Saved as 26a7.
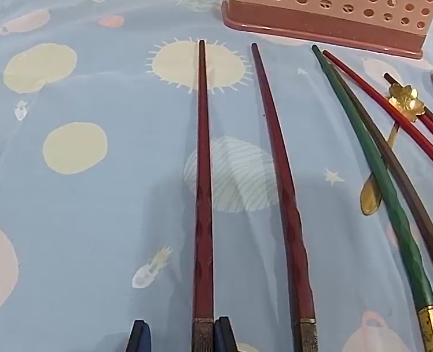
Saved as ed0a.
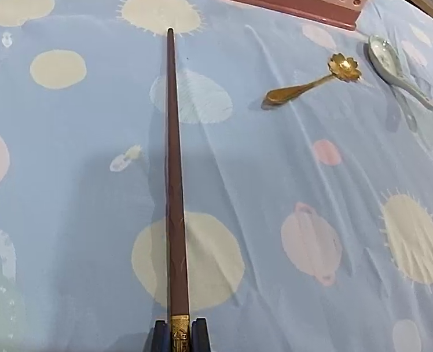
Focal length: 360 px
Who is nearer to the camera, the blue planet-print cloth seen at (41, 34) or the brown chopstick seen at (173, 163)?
The brown chopstick is nearer.
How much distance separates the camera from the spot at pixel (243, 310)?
Approximately 137 millimeters.
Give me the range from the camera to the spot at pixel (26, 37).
Estimated at 202 millimeters.
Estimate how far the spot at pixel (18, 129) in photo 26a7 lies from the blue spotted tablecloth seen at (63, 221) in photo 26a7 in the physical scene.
approx 73 millimeters
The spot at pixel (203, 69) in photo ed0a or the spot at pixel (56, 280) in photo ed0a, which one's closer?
Looks like the spot at pixel (56, 280) in photo ed0a.
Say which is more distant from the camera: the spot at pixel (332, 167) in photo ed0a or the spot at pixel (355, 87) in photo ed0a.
It's the spot at pixel (355, 87) in photo ed0a.
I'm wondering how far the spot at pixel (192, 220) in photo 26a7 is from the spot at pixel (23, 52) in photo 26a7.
About 192 millimeters, straight-line.
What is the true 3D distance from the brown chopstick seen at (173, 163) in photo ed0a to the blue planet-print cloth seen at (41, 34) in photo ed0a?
They're about 136 millimeters apart.
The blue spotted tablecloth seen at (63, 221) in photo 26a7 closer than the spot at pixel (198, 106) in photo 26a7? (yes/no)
yes
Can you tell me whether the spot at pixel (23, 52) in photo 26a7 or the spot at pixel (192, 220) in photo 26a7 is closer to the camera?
the spot at pixel (192, 220) in photo 26a7
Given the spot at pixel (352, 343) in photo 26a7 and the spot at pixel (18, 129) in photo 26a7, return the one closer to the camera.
The spot at pixel (352, 343) in photo 26a7, by the look of it.
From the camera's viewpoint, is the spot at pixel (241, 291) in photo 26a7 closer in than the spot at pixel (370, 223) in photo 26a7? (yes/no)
yes
